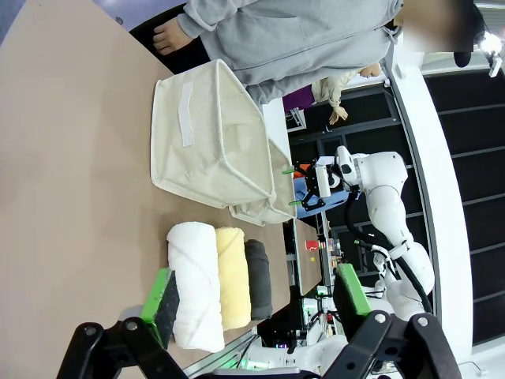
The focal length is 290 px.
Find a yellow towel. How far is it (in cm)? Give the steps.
Location: (233, 276)
Edge pixels: (230, 228), (237, 328)
Size in pixels = sqrt((237 - 230)**2 + (328 - 228)**2) = 100 px
Actual size ~ 20.8 cm
Distance from the camera = focal length * actual size / size in pixels = 290 * 20.8 / 100 = 60.3 cm
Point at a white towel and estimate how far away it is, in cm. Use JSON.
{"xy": [192, 240], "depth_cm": 44.1}
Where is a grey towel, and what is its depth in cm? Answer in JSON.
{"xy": [260, 288], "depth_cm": 68.9}
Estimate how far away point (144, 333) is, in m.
0.089
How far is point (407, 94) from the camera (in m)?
3.702
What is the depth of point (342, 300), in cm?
12.4
